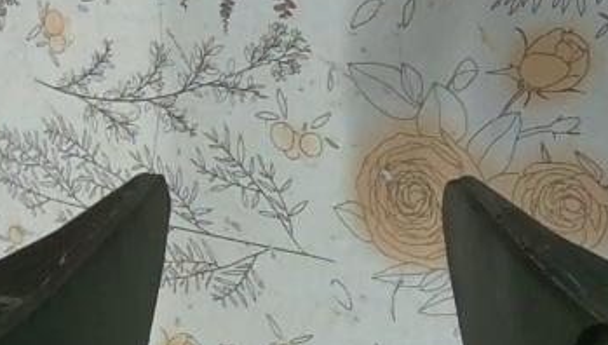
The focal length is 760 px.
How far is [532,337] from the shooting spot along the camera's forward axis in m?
0.09

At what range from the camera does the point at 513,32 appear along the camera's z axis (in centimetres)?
20.2

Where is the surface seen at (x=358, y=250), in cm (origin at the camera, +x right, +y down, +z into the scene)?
(1.7, 2.4, 24.2)

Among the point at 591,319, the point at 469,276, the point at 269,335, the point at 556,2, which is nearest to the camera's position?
the point at 591,319

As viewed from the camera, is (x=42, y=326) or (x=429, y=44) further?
(x=429, y=44)

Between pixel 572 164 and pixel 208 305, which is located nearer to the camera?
pixel 572 164

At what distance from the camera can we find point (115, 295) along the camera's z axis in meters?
0.11

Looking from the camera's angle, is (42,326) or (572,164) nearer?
(42,326)

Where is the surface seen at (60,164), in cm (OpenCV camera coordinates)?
(-9.6, -0.3, 29.6)

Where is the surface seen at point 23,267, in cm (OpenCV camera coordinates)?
(-3.5, 1.2, 9.7)

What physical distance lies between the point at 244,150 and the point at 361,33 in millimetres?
58

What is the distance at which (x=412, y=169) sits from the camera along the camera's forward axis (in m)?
0.23

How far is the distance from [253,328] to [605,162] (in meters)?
0.13

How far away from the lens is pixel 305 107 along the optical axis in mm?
238

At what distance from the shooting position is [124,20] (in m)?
0.27

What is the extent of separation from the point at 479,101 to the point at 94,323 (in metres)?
0.14

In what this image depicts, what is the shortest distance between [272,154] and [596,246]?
0.10m

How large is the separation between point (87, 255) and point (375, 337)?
0.16 metres

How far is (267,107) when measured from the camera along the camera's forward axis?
0.804 feet

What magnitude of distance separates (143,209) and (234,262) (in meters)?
0.14

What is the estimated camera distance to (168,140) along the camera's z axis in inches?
10.55

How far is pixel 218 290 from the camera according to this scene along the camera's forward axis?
0.894 feet

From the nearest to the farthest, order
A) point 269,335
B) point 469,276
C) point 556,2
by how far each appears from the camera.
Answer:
point 469,276, point 556,2, point 269,335
